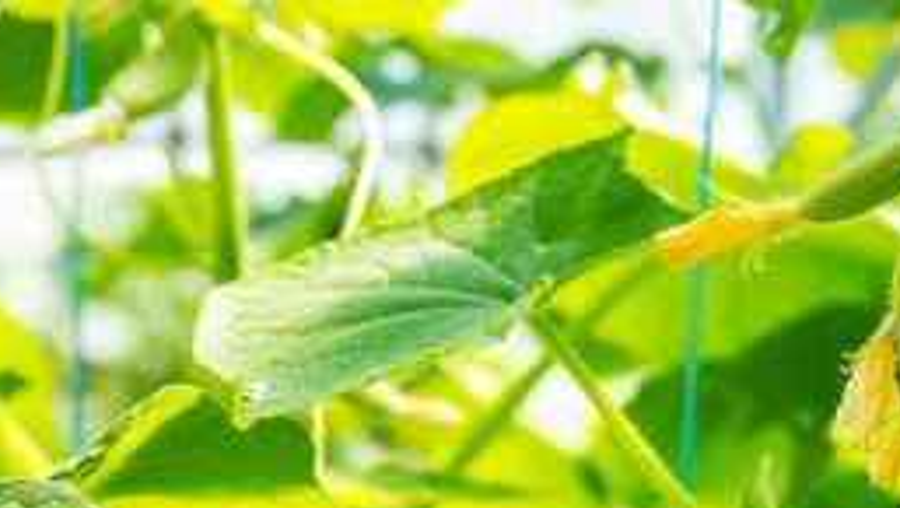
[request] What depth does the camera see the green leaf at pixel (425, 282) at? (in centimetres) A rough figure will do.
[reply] about 70 centimetres
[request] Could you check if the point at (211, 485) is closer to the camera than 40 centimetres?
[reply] no
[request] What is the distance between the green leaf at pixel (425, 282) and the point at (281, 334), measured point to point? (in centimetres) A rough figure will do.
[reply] about 4 centimetres
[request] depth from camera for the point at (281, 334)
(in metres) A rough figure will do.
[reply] about 0.67 metres
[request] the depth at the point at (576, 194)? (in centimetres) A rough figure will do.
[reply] about 73 centimetres
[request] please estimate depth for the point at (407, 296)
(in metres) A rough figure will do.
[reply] about 0.69 metres
